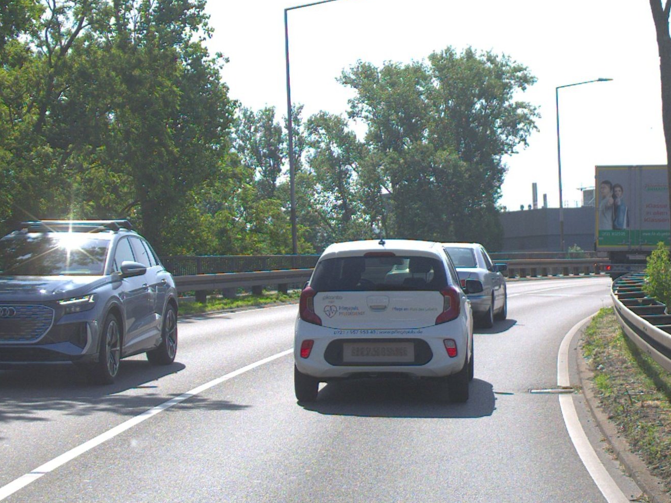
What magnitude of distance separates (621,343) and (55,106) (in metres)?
27.8

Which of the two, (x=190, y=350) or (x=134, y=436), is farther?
(x=190, y=350)

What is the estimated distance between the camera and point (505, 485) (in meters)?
10.9

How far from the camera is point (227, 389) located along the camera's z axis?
17.3 metres

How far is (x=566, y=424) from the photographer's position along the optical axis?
14262 mm

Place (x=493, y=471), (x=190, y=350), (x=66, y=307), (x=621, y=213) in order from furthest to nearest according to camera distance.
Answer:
1. (x=621, y=213)
2. (x=190, y=350)
3. (x=66, y=307)
4. (x=493, y=471)

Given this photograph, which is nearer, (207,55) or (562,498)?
(562,498)

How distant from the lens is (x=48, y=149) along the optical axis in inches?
1542

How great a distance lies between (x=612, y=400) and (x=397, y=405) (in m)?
1.90

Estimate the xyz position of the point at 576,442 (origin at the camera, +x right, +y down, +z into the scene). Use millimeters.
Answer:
(1779, 1402, 12926)

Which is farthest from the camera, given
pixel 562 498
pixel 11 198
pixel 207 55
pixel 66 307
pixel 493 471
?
pixel 207 55

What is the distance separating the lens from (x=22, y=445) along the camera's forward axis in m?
12.7

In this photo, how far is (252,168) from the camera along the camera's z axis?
5130 cm

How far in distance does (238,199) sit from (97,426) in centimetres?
3953

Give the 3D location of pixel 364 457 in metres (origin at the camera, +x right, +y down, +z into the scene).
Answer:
(0.20, 1.44, 12.32)

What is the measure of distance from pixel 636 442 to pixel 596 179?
136 ft

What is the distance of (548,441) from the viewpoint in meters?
12.9

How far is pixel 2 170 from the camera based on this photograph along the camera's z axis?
1444 inches

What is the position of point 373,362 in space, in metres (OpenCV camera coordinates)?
(0.32, 0.94, 14.99)

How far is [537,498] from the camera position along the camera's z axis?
10.3 m

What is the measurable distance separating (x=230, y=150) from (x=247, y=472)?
3364 cm

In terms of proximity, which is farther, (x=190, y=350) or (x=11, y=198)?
(x=11, y=198)

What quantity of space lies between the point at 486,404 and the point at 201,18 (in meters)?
30.7
